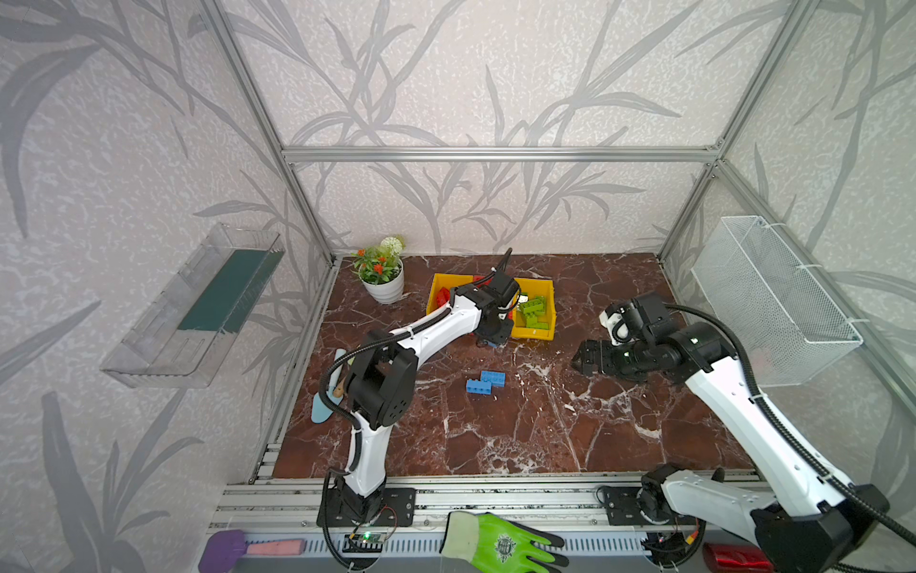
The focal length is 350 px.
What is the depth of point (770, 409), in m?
0.435
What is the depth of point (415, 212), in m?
1.135
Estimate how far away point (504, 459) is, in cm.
81.4
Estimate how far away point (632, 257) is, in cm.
124.5
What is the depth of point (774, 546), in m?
0.426
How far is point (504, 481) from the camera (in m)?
0.804
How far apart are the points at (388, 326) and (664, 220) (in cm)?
95.9
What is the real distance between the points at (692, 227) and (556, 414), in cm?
74.9
